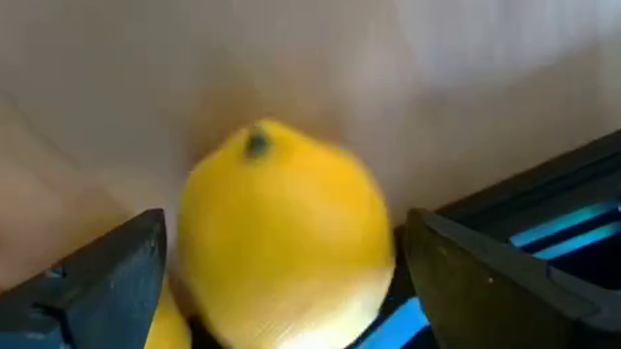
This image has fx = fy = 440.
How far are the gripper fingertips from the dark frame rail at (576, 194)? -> 0.085 m
